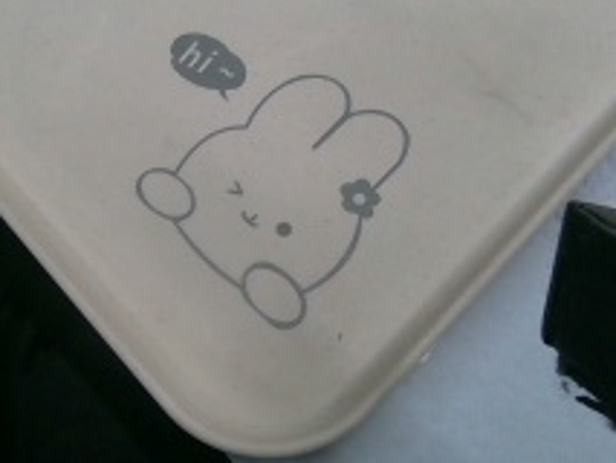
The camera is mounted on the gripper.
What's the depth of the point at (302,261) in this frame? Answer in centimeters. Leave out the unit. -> 18.2
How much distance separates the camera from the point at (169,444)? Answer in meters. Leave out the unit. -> 0.174
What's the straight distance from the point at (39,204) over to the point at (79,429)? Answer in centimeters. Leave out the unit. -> 7.2
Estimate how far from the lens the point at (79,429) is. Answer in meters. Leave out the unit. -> 0.179
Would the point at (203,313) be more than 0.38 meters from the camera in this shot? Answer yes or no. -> no
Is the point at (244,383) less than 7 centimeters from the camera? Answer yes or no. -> no
